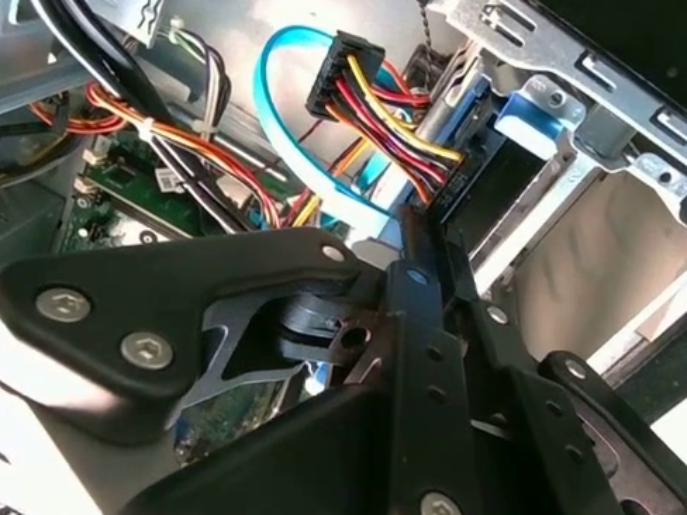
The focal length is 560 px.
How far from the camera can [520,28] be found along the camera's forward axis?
121 millimetres

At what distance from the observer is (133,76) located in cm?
22.7

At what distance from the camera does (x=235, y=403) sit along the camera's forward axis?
16.34 inches

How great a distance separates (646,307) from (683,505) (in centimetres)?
7.5

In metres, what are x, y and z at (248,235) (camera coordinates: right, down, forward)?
(-0.018, -0.004, 0.107)

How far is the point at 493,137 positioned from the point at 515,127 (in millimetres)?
12

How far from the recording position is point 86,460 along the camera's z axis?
68 mm

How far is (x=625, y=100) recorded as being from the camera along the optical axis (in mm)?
124

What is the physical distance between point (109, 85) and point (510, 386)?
195 millimetres

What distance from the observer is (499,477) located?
3.19 inches

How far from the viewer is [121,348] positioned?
0.239 ft

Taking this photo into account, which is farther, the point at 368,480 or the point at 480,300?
the point at 480,300

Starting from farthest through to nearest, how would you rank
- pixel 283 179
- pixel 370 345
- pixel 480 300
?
pixel 283 179 → pixel 480 300 → pixel 370 345

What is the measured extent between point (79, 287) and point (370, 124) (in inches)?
4.09

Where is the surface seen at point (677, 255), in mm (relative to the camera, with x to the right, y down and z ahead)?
(110, -1, 175)

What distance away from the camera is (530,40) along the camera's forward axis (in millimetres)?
122

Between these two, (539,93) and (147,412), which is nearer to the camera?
(147,412)

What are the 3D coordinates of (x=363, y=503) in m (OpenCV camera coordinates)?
(0.003, 0.031, 0.069)

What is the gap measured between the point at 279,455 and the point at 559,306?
8.32 inches

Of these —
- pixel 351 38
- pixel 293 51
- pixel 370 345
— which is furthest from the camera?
pixel 293 51

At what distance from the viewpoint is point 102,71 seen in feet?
0.716

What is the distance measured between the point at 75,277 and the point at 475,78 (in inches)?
4.63

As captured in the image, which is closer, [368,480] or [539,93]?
[368,480]
